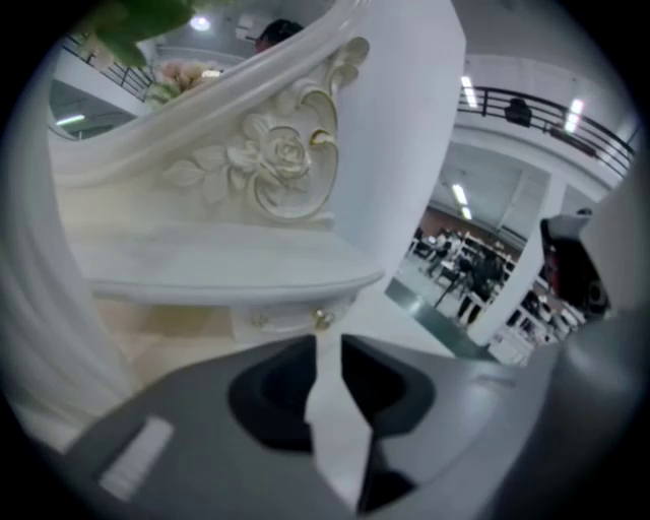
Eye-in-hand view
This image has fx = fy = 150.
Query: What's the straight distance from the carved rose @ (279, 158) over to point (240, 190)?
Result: 5.9 centimetres
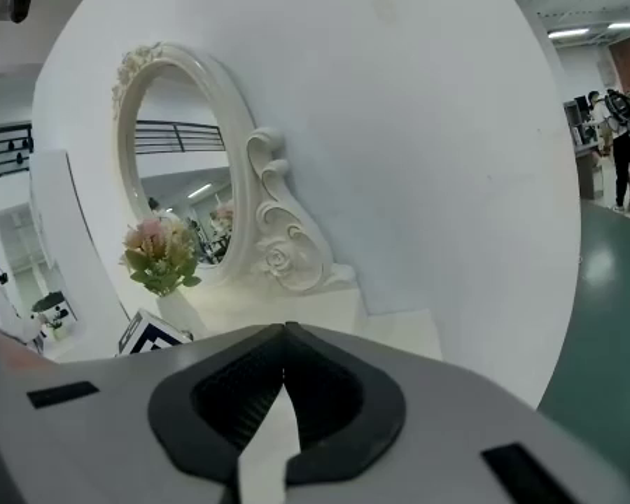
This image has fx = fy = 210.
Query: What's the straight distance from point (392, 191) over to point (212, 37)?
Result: 50.2 centimetres
